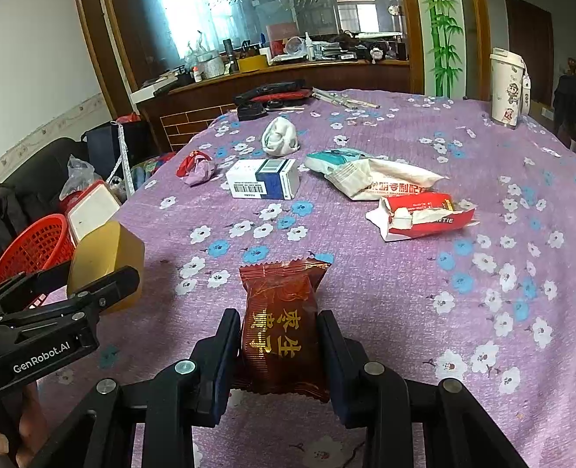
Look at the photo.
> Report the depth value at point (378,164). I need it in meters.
0.248
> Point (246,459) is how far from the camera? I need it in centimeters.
11.0
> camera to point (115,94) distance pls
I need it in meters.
1.125
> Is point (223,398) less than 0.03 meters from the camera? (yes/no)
no
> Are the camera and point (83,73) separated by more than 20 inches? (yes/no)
yes
